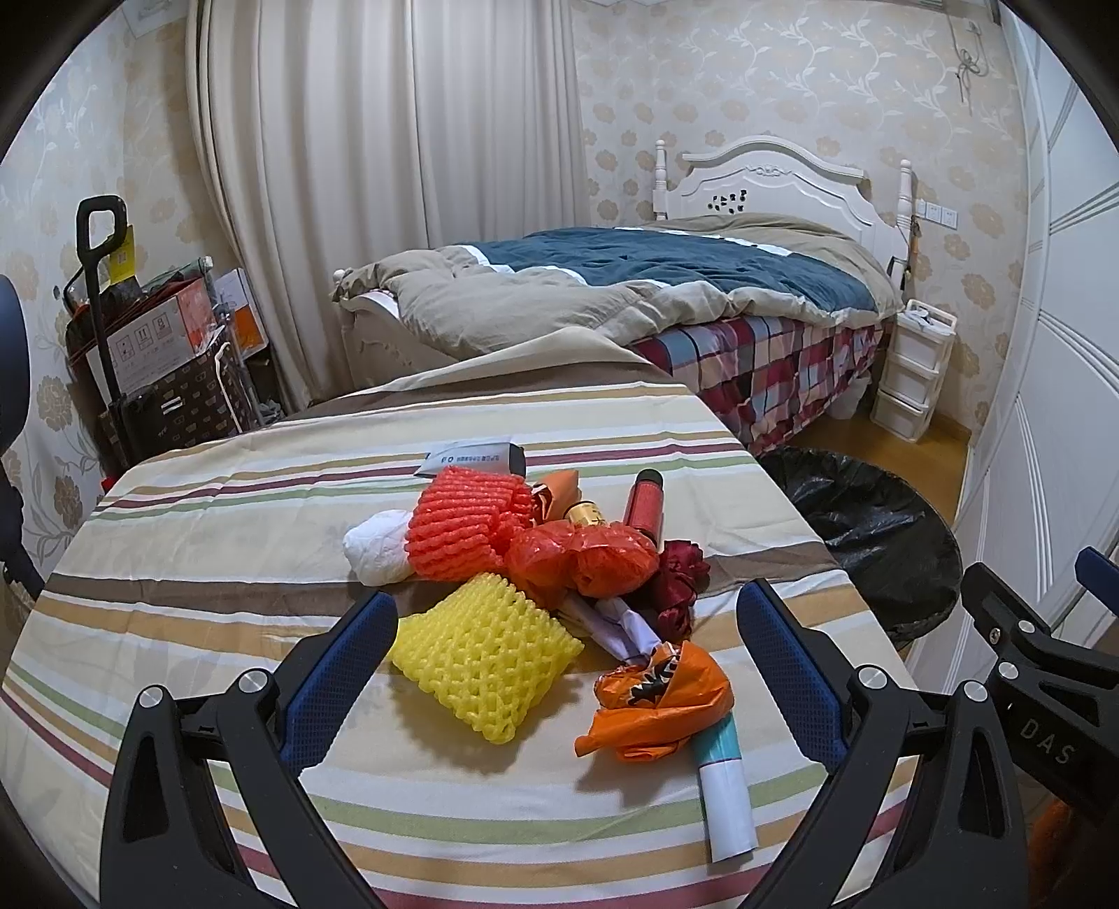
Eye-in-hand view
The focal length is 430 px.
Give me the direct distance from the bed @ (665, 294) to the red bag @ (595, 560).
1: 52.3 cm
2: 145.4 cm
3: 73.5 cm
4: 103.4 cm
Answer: 1
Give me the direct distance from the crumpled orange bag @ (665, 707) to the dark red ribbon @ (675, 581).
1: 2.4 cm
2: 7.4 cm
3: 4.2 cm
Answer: 2
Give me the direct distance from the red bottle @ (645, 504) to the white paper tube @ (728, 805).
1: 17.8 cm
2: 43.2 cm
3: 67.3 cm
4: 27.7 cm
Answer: 1
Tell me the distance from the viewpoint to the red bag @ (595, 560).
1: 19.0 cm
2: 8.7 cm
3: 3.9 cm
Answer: 1
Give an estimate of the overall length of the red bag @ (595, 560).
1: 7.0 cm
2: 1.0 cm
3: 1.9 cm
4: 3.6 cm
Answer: 1
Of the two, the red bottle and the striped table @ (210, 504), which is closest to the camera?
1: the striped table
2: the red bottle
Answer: 2
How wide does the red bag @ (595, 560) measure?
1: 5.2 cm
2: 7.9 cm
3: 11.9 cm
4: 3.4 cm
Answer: 4
